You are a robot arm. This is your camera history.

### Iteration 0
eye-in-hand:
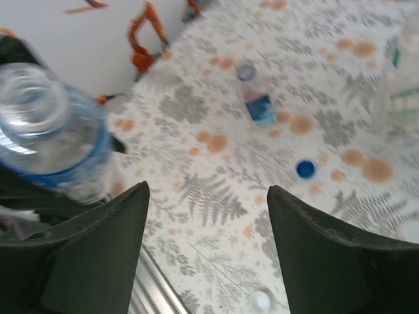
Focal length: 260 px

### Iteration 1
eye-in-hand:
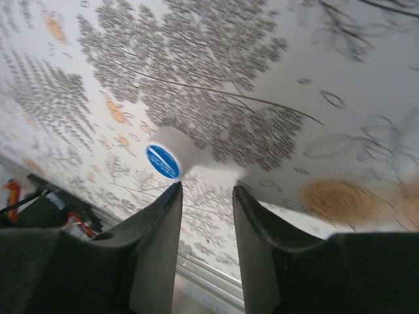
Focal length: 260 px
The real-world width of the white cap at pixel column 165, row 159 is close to 1.2 inches.
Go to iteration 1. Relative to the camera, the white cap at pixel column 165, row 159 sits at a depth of 5.6 inches.
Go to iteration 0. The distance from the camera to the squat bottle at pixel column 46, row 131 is 5.3 inches.
